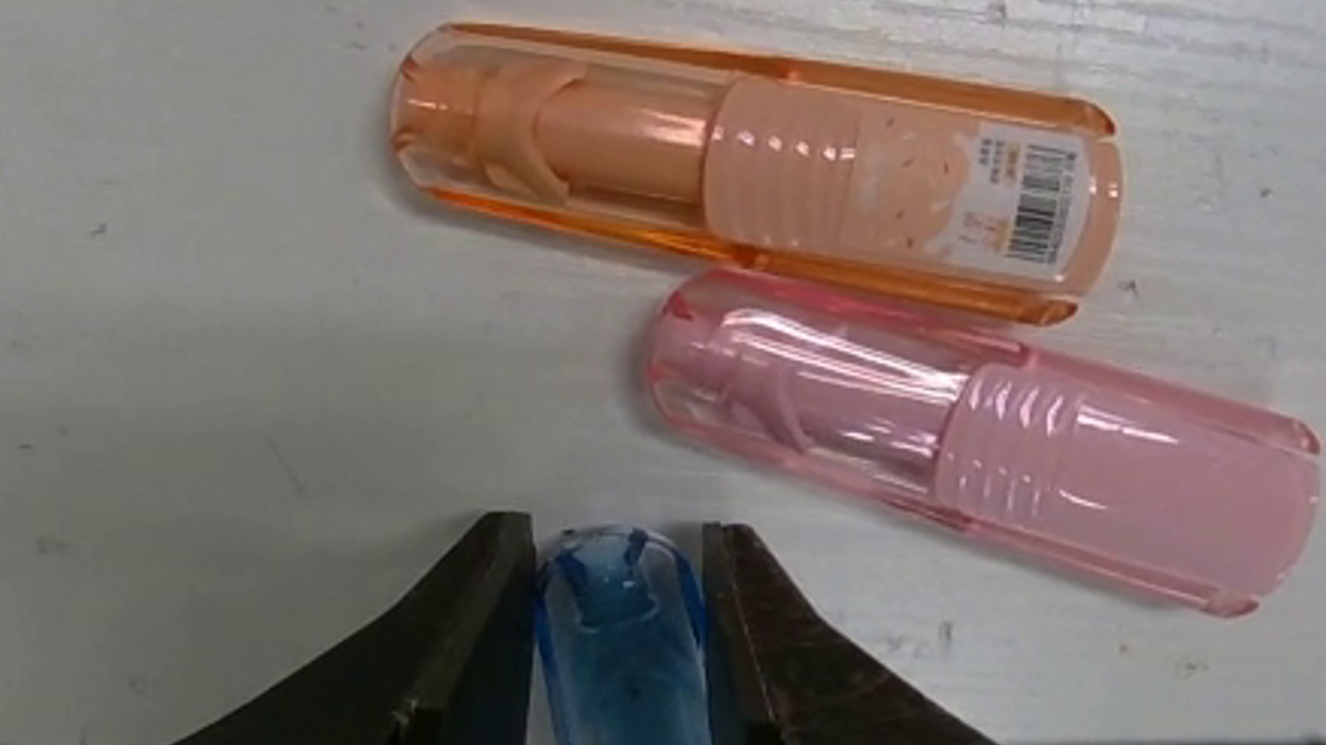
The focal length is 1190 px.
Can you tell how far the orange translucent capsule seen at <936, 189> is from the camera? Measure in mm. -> 135 mm.
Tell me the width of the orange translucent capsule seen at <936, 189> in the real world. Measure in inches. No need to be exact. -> 1 in.
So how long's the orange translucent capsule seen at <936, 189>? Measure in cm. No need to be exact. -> 8 cm.
